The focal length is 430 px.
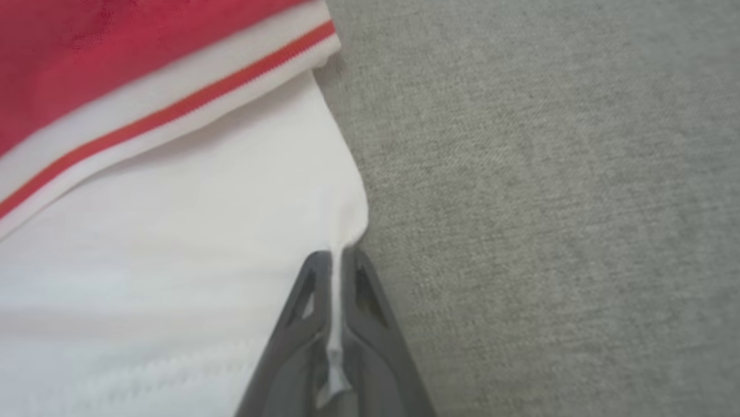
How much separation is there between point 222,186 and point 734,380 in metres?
0.112

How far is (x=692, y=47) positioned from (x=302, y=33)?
0.102 metres

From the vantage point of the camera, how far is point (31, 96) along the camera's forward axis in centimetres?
9.5

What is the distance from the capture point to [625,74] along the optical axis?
0.365 feet

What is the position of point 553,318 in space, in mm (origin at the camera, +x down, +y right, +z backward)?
(21, 35, -83)

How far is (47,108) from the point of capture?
0.098 meters

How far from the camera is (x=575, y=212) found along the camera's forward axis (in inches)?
3.67

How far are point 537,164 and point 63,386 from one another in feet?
0.377

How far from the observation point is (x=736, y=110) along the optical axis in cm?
10.1

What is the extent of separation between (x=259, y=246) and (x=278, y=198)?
0.013 m

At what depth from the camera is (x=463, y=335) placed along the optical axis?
0.275ft

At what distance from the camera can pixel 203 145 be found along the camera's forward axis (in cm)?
11.3

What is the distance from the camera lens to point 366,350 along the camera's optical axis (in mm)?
72

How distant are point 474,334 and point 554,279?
2.0cm

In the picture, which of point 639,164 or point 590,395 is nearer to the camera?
point 590,395

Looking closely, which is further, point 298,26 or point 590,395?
point 298,26

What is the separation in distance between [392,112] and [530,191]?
1.67 inches

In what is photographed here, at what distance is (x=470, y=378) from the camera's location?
0.080 m

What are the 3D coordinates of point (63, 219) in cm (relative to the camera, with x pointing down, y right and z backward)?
(0.3, -7.9, -10.5)

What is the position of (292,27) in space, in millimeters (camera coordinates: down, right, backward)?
(-45, -19, -107)
